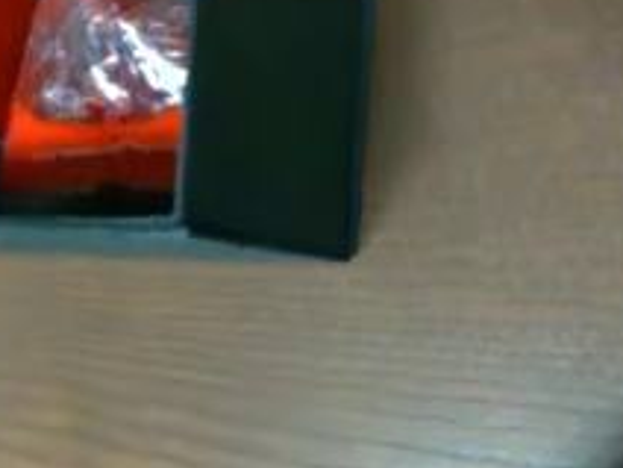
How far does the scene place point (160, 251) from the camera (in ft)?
0.958

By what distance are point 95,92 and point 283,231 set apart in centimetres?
7.1

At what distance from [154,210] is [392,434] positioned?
93mm

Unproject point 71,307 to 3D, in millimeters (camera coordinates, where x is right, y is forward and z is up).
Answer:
(-79, 317, -25)

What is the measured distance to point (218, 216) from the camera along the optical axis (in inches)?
8.37

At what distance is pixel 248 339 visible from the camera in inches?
11.13

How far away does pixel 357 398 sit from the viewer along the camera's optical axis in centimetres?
26.3

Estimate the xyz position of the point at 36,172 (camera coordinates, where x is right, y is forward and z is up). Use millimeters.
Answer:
(-80, 284, 17)

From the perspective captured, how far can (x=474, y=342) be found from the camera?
24.9cm

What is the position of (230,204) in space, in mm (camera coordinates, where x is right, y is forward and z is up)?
(-18, 217, 6)

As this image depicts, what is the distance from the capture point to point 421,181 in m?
0.261

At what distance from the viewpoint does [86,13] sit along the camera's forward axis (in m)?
0.268

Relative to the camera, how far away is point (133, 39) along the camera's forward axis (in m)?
0.261

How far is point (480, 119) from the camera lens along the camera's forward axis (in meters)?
0.255
